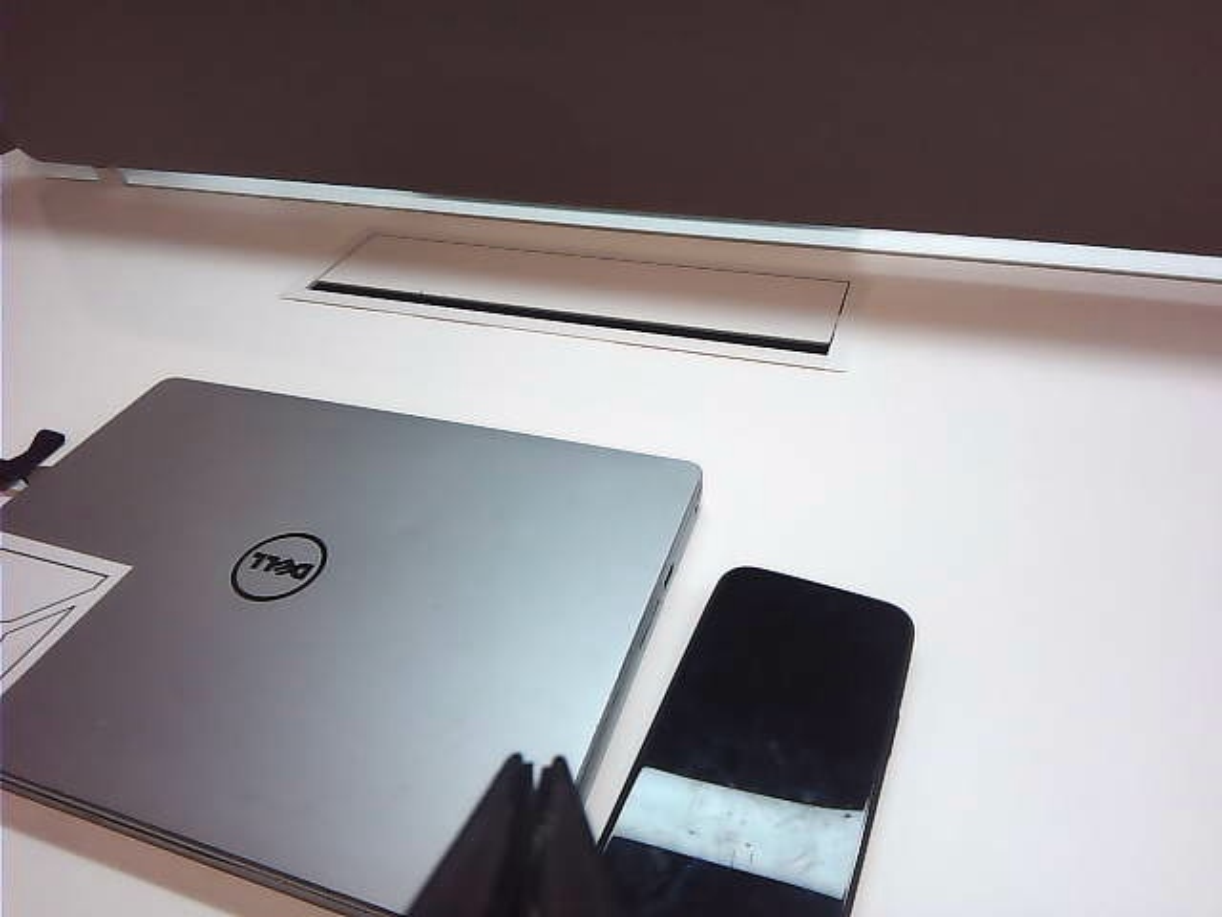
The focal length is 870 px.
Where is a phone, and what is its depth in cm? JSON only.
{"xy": [745, 810], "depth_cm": 28.7}
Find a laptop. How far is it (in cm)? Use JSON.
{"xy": [371, 602], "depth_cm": 35.9}
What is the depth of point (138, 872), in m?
0.29
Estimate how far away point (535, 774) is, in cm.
29.2
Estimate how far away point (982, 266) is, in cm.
59.1
